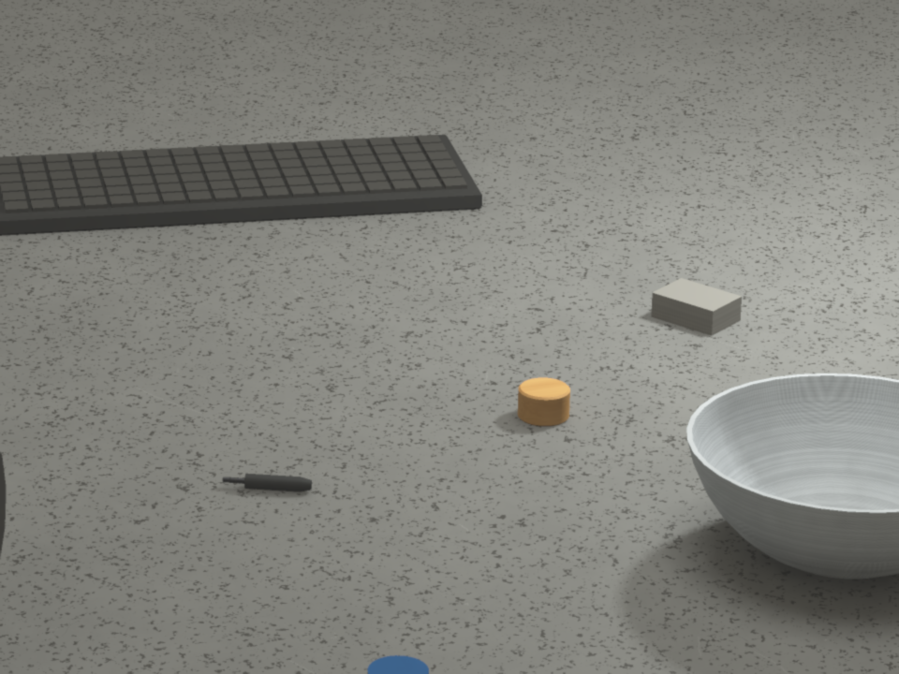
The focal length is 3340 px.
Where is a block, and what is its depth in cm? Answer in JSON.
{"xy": [696, 306], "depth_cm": 225.9}
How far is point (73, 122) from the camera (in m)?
2.628
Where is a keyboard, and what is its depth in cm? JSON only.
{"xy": [232, 184], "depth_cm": 246.6}
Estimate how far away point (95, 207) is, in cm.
241.6
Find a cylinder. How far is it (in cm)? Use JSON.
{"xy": [543, 402], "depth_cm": 211.0}
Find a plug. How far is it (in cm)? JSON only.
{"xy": [272, 482], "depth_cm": 201.9}
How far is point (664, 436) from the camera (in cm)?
210.7
